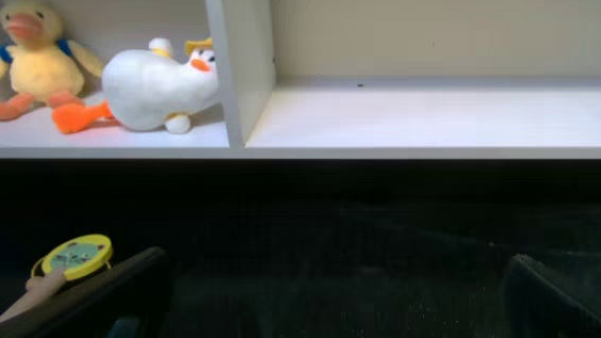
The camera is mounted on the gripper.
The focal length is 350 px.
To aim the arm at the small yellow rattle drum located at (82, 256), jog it 22 centimeters left and 14 centimeters down.
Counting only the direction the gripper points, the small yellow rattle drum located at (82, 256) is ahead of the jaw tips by 14 centimeters.
